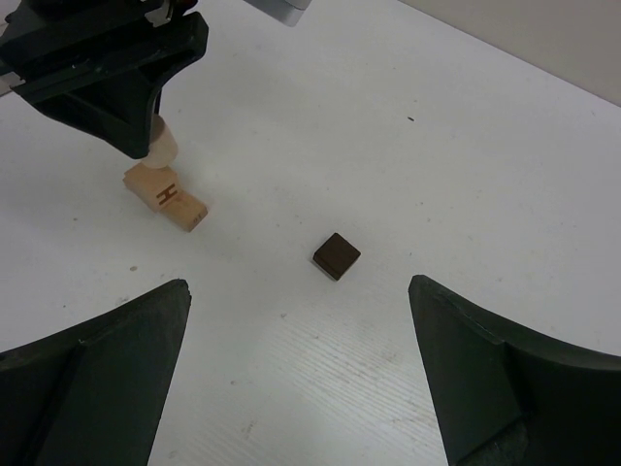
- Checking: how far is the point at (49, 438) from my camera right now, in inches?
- approx. 2.8 in
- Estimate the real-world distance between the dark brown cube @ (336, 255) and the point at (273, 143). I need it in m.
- approx. 0.141 m
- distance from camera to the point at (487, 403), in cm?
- approx. 8.4 cm
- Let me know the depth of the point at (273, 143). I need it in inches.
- approx. 15.3 in
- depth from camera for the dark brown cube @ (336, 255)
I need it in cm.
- approx. 32.8 cm
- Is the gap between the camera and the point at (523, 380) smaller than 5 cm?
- no
